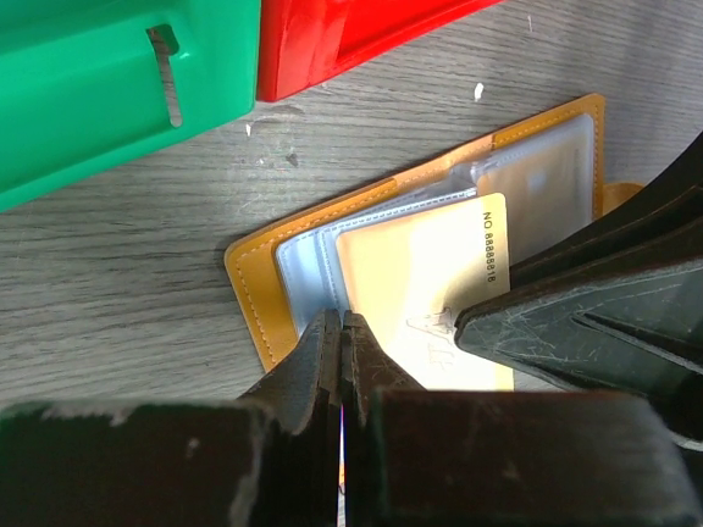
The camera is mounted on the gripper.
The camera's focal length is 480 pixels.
Give the depth of point (326, 206) relative to the camera. Answer in m. -> 0.142
Using depth, how far is point (297, 361) from point (339, 322)? Answer in m. -> 0.034
Report the depth value at point (297, 361). Answer in m. -> 0.099
How far away does point (339, 322) sit from the point where this was shot? Answer in m. -> 0.132
Give me the range from the camera to point (206, 105). Answer in m. -> 0.083
Which one is closer up, point (299, 175) or point (79, 192)? -> point (79, 192)
